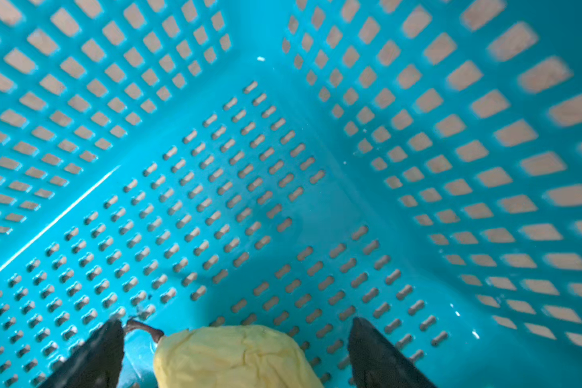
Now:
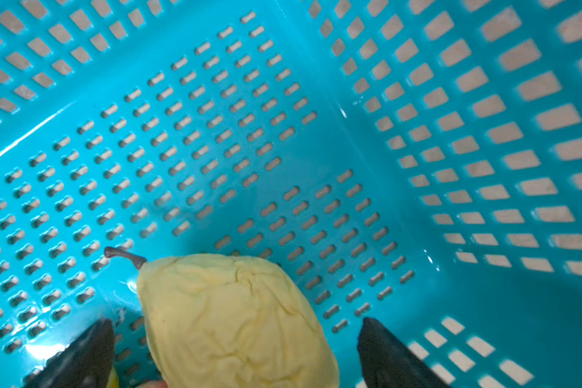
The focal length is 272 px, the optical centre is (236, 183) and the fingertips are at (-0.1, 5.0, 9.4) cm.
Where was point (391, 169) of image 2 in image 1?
[407, 225]
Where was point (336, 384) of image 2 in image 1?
out of view
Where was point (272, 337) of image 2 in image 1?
out of view
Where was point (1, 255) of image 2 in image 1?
[43, 322]
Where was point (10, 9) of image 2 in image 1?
[41, 124]
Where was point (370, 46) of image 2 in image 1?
[367, 112]
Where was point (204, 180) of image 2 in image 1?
[218, 244]
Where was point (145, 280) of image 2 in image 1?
[159, 360]
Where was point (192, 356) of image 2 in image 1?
out of view
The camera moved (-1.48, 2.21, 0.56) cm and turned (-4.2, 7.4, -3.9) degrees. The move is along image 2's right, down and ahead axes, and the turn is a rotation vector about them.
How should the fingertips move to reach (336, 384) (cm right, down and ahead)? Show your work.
Same point in image 1: out of view, so can't triangulate
Estimated depth ≈ 10.2 cm
Right of the camera ≈ 3.8 cm
Down from the camera ≈ 7.1 cm
From the fingertips = (right, down, depth) − fingertips = (3.8, 7.1, 10.2) − (-0.1, 5.0, 9.4) = (3.9, 2.1, 0.8) cm
Would the fingertips close on that exact spot? no
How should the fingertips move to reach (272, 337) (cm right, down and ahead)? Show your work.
Same point in image 1: out of view, so can't triangulate
Estimated depth ≈ 9.5 cm
Right of the camera ≈ 1.3 cm
Down from the camera ≈ 5.1 cm
From the fingertips = (right, down, depth) − fingertips = (1.3, 5.1, 9.5) − (-0.1, 5.0, 9.4) = (1.4, 0.1, 0.1) cm
Would the fingertips close on that exact spot? yes
